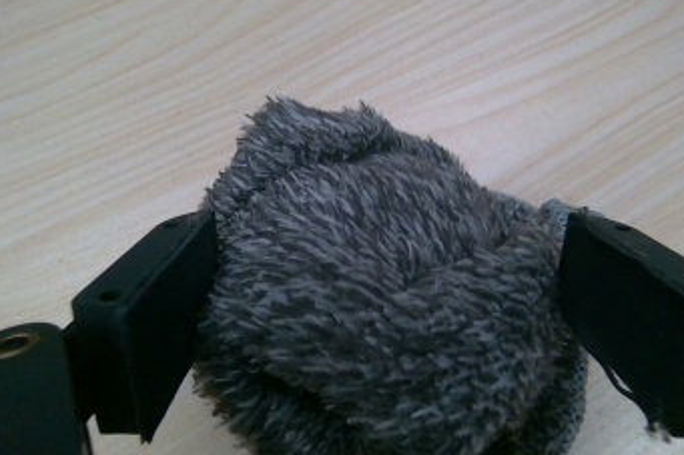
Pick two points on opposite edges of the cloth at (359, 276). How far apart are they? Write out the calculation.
Physical size: about 7.2 cm
Opposite edges: (217, 276), (556, 276)
Size in the image = 556 - 217 = 339 px
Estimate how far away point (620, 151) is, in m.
0.155
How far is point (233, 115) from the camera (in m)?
0.178
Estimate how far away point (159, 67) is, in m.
0.194
